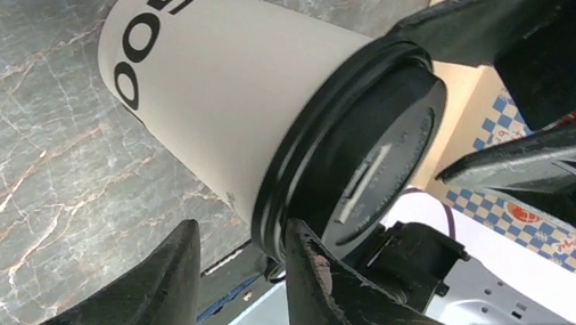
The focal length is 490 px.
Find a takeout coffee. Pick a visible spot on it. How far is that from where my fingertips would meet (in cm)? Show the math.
Where the fingertips would meet: at (240, 227), depth ~ 14.9 cm
Takeout coffee: at (235, 119), depth ~ 15.3 cm
Forward = object depth - fingertip depth = 15.3 - 14.9 = 0.4 cm
Right of the fingertips ~ -0.2 cm
Down from the fingertips ~ -3.3 cm
Straight-line distance = sqrt(forward**2 + right**2 + down**2) = sqrt(0.4**2 + (-0.2)**2 + (-3.3)**2) = 3.3 cm
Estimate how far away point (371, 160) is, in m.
0.146
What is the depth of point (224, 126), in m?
0.156
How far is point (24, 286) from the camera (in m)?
0.245
